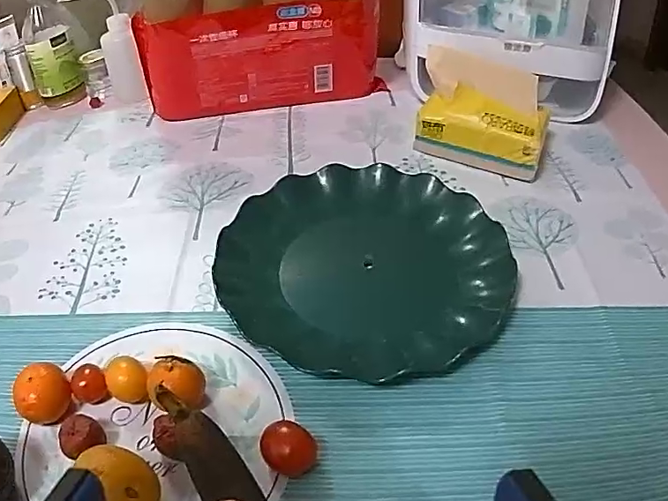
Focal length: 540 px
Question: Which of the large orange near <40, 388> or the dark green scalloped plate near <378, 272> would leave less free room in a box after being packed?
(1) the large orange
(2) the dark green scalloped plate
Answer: 2

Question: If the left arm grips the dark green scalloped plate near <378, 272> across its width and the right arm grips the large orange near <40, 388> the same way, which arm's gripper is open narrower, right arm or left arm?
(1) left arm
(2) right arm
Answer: 2

